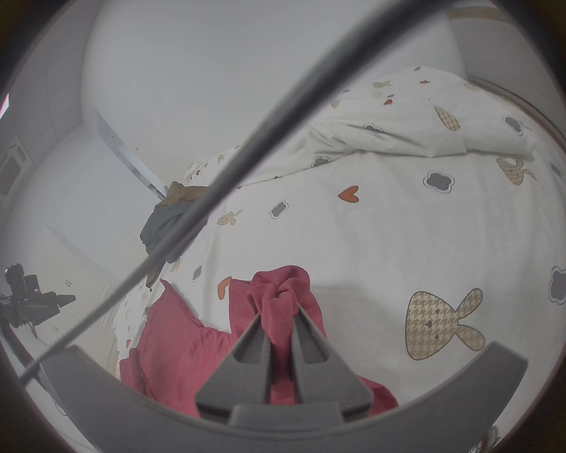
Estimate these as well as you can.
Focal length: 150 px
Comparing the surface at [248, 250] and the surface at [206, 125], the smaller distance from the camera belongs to the surface at [248, 250].
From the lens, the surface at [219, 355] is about 142 mm away.
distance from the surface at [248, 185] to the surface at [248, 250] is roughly 298 mm
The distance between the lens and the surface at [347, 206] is 219 mm.
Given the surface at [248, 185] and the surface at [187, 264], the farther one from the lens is the surface at [248, 185].
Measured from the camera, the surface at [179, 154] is 1215 mm away.
